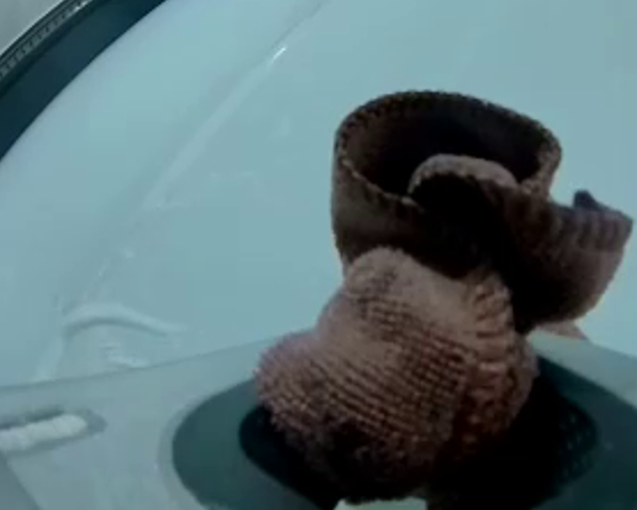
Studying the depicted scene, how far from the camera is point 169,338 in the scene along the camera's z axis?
0.173m

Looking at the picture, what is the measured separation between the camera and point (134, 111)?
303 mm

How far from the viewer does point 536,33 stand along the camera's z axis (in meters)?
0.159

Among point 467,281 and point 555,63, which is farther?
point 555,63

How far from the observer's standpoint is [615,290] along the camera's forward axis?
0.098m

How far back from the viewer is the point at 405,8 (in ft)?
0.735

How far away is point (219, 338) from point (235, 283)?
0.025 metres

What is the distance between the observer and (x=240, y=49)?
28.4 centimetres

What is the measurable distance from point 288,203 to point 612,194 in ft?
0.497

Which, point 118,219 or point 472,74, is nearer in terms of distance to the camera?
point 472,74

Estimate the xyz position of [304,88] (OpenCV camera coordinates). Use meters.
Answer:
(-0.014, -0.109, 0.219)

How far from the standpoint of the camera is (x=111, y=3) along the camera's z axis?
44.6 cm

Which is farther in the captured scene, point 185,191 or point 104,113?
point 104,113

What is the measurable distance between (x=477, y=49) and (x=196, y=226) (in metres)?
0.199

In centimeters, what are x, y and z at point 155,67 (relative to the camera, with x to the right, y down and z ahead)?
(-18.8, -18.6, 34.1)

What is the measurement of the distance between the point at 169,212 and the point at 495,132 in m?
0.196

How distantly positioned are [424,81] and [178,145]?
0.177 meters

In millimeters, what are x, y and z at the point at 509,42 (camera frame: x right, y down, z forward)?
(116, -131, 166)

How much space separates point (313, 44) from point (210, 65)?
107 mm

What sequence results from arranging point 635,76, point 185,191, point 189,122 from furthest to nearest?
point 189,122 > point 185,191 > point 635,76

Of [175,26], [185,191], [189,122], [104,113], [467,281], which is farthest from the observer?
[175,26]

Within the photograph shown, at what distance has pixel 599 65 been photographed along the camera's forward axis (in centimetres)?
13.1

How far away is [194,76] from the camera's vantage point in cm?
29.1
